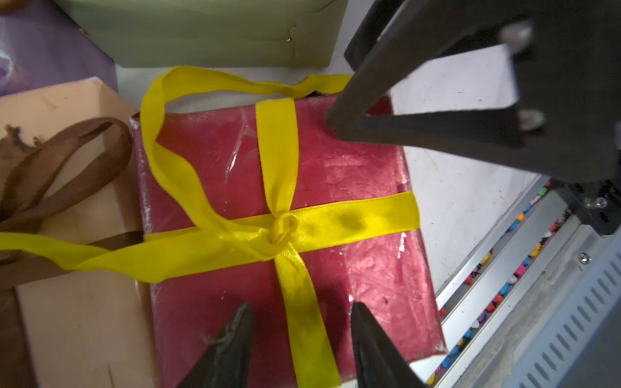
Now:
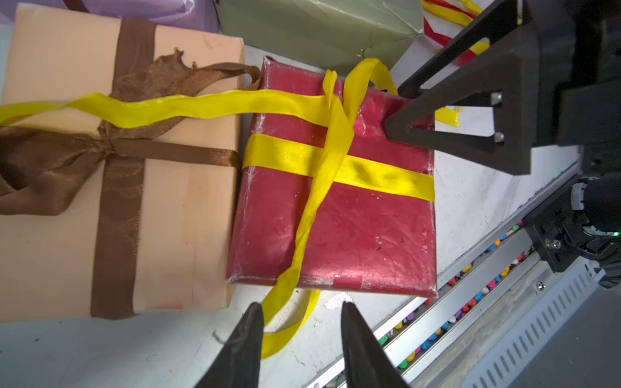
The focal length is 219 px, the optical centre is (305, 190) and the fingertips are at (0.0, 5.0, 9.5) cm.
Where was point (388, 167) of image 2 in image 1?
[344, 205]
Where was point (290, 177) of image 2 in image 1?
[207, 277]
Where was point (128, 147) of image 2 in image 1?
out of view
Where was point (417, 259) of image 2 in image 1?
[410, 315]
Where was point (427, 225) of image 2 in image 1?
[416, 263]
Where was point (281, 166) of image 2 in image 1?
[191, 268]
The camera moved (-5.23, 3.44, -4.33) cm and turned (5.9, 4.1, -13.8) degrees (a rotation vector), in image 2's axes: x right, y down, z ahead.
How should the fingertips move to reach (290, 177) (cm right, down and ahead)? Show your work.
Match in image 1: (207, 277)
Lens distortion: small
With the camera's turn undone = (207, 277) rotated by (-5.9, -4.1, 13.8) degrees = (160, 278)
Shift in x = 160 - 290 = -130 px
Pixels from centre = 160 - 305 = -145 px
Depth = (focal length * move right - pixels from centre * move ahead) / shift = (219 * (-5.23) - (-145) * (-4.33)) / (-130) = (-1145.37 - 627.85) / (-130) = -1773.22 / (-130) = 13.6 cm
Right of the camera = (x - centre x) * depth / focal length = (290 - 305) * 13.6 / 219 = -0.9 cm
Down from the camera = (y - centre y) * depth / focal length = (177 - 190) * 13.6 / 219 = -0.8 cm
Offset = (right, down, depth) - fingertips = (-0.9, -0.8, 13.6) - (0.0, 5.0, 9.5) = (-0.9, -5.8, 4.1) cm
Between the fingers? no
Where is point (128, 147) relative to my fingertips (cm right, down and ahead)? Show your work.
Match in image 1: out of view, so can't triangulate
Estimated depth ~ 12.3 cm
Right of the camera = (x - centre x) * depth / focal length = (128 - 305) * 12.3 / 219 = -9.9 cm
Down from the camera = (y - centre y) * depth / focal length = (147 - 190) * 12.3 / 219 = -2.4 cm
Offset = (right, down, depth) - fingertips = (-9.9, -2.4, 12.3) - (0.0, 5.0, 9.5) = (-9.9, -7.4, 2.8) cm
Between the fingers? no
